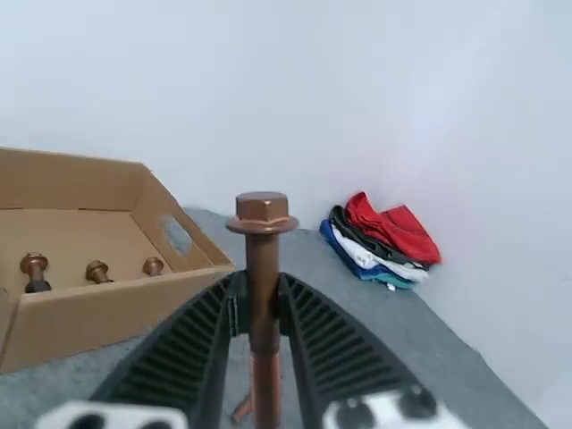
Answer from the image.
Which one is less deep in the scene, the copper bolt at (x=261, y=242) or the point at (x=452, y=262)? Format: JSON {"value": "copper bolt at (x=261, y=242)"}
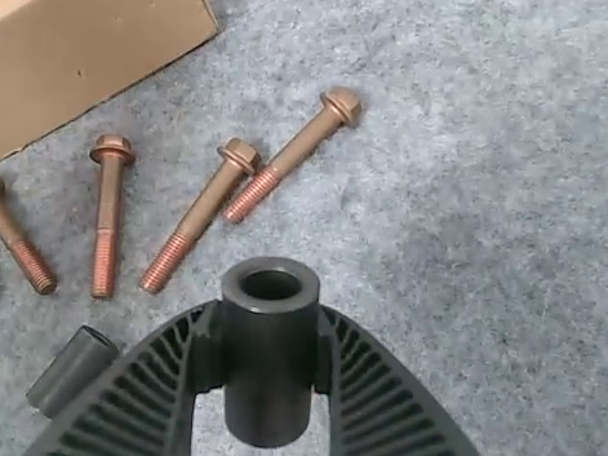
Which one is less deep in the scene, the point at (x=362, y=176) or the black sleeve at (x=269, y=385)? Format: JSON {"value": "black sleeve at (x=269, y=385)"}
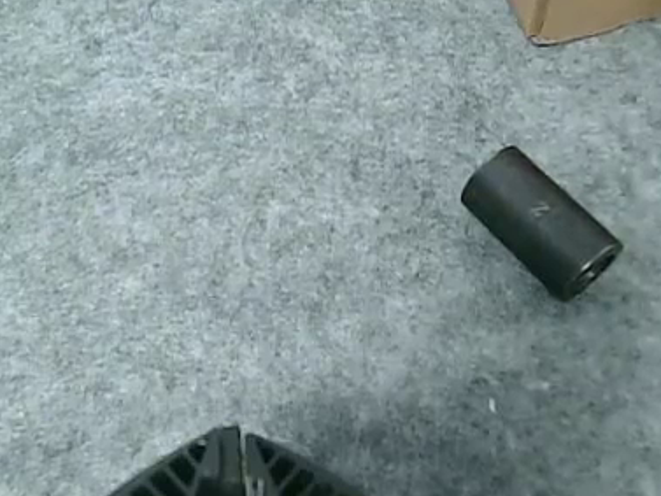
Which one is less deep in the scene, the point at (x=255, y=479) or the sleeve at (x=542, y=219)? Format: JSON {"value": "point at (x=255, y=479)"}
